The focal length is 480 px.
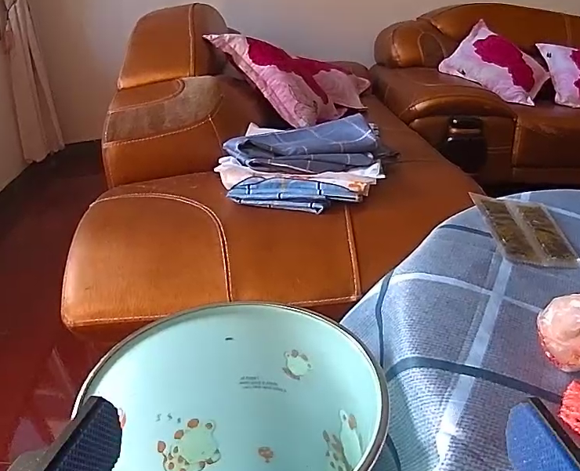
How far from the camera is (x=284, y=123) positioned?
1567mm

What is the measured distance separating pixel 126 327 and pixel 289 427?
575 millimetres

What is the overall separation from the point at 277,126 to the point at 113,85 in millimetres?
1509

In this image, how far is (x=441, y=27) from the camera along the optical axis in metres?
2.32

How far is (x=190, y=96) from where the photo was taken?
1302mm

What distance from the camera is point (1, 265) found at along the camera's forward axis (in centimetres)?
170.8

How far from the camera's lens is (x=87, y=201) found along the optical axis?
2.20 m

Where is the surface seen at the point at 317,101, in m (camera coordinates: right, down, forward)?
(0.090, -0.464, 1.634)

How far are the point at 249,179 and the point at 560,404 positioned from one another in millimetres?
885

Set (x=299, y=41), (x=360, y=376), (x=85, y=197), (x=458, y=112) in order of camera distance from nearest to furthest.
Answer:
1. (x=360, y=376)
2. (x=458, y=112)
3. (x=85, y=197)
4. (x=299, y=41)

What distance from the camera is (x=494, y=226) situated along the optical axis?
46.8 cm

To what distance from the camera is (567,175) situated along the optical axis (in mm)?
1926

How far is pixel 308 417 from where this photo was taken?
0.42 metres

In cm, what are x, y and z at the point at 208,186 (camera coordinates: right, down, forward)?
(-19.8, -11.8, 115.8)

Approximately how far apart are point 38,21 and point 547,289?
2886 mm

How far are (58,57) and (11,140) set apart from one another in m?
0.58

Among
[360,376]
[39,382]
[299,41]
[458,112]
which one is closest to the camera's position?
[360,376]

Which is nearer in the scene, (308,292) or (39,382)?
(308,292)

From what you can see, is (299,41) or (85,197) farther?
(299,41)

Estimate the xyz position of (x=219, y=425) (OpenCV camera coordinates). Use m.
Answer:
(-0.070, 0.186, 0.447)

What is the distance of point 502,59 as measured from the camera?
208.9 cm

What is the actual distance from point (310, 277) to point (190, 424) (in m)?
0.53

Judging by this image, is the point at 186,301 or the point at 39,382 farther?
the point at 39,382
